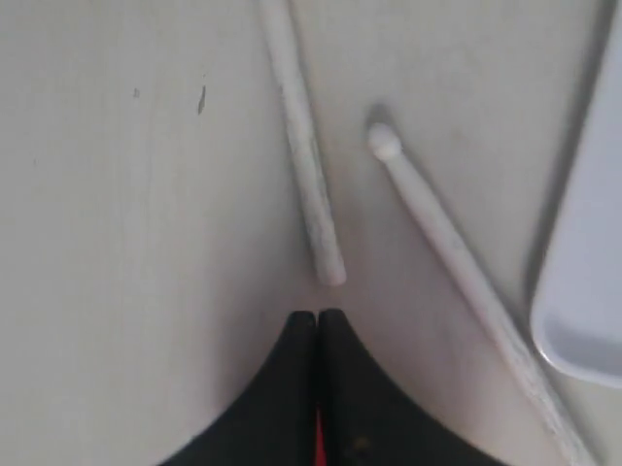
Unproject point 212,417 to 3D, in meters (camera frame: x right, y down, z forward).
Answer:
(-0.052, 0.110, 0.260)

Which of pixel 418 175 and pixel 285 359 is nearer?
pixel 285 359

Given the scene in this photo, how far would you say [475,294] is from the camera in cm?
24.7

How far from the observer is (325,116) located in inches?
9.44

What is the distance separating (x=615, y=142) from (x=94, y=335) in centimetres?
28.5

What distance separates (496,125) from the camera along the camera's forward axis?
24.0 cm

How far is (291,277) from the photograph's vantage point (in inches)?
9.83

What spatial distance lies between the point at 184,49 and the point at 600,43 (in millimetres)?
204

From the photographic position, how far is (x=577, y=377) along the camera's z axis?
244 millimetres

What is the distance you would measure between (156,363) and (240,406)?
19.9 cm

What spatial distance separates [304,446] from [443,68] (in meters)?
0.209

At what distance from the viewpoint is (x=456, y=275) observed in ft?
0.811

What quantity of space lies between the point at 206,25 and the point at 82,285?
0.147m

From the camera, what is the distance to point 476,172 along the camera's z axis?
0.795ft

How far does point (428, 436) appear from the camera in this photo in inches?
2.63

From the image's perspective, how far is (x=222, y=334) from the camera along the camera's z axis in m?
0.254

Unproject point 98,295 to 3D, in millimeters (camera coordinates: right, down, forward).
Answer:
(-110, 43, 252)

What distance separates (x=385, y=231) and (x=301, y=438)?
0.184 metres

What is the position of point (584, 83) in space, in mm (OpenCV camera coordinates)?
(135, -64, 237)

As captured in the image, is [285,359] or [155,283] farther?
[155,283]

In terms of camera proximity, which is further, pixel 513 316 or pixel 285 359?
pixel 513 316
